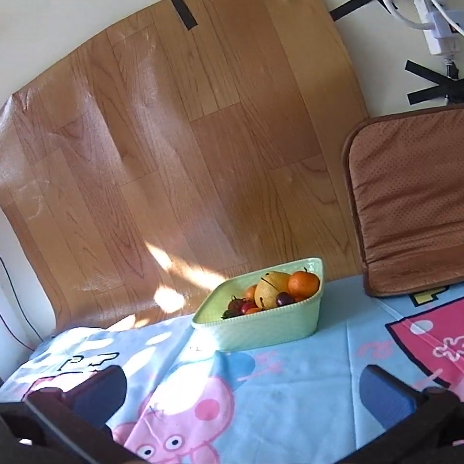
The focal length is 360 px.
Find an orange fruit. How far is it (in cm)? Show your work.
Pixel: (304, 284)
Opposite edges: (288, 284), (319, 284)
Size in the image = 319 - 288 = 31 px
Real size ≈ 4.1 cm
Depth = focal length · real size / size in the image = 360 · 4.1 / 31 = 47.6 cm
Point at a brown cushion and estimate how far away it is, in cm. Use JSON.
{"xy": [450, 185], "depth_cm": 48.4}
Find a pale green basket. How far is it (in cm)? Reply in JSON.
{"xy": [280, 325], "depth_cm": 42.2}
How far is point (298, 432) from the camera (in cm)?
29.0
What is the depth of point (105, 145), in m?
0.59
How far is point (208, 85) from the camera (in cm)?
50.4
